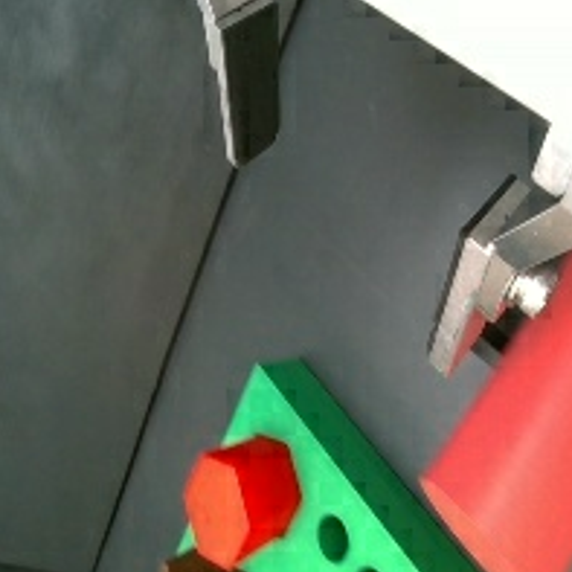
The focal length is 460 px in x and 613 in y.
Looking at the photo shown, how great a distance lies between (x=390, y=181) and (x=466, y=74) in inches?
2.63

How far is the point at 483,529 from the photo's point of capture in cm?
15.0

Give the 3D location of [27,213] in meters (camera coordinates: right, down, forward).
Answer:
(-0.205, -0.043, 0.373)

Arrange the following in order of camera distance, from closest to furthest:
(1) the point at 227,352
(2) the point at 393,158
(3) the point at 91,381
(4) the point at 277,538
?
(4) the point at 277,538, (2) the point at 393,158, (1) the point at 227,352, (3) the point at 91,381

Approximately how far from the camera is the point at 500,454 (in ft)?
0.522

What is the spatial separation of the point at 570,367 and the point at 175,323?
0.328 meters

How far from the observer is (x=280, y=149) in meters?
0.363

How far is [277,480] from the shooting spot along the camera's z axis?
27.0cm

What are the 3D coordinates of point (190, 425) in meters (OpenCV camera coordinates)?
(-0.087, 0.096, 0.415)

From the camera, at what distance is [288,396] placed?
0.972ft

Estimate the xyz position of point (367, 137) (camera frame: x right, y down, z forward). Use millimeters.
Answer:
(57, -77, 318)

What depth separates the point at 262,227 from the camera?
0.371 meters

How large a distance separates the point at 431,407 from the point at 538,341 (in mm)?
116

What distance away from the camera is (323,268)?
1.102 ft

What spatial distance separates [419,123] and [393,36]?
0.051 metres

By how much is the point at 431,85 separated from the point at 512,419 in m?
0.186

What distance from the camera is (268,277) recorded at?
36.6 cm

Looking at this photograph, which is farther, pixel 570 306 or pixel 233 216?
pixel 233 216

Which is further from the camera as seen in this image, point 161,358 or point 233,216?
point 161,358

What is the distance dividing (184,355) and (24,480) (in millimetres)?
191

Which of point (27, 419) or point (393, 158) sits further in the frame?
point (27, 419)

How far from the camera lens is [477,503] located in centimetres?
15.4

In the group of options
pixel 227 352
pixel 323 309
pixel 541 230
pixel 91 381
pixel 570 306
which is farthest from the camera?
pixel 91 381
